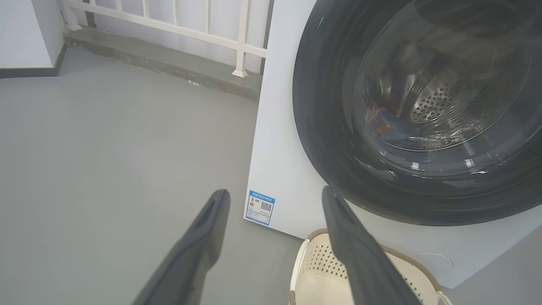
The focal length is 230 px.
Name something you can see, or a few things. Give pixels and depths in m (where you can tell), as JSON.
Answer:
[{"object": "basket", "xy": [313, 276], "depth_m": 0.514}, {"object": "white railing", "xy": [175, 29], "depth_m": 1.128}, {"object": "clothes", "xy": [382, 124]}]

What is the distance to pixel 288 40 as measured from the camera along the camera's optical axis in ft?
1.13

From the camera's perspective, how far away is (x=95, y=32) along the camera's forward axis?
133.7 cm

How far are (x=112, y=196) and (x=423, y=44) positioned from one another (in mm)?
746

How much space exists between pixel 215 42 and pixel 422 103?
1.00 meters

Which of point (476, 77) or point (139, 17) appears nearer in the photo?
point (476, 77)

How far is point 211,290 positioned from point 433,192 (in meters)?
0.46

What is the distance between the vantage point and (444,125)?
1.249 feet

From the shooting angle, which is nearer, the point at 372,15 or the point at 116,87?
the point at 372,15

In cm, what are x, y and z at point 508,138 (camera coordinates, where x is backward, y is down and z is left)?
(-34.0, -2.3, -38.4)

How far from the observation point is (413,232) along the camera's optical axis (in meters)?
0.46

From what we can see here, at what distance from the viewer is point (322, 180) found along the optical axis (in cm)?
46.1

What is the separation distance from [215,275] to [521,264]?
899mm

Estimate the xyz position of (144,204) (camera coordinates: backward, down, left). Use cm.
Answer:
(-60.6, 13.5, 32.5)

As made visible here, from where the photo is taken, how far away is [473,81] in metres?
0.33

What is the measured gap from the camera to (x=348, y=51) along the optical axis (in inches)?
12.78

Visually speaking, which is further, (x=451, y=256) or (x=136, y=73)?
(x=136, y=73)

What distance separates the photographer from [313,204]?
0.51 metres
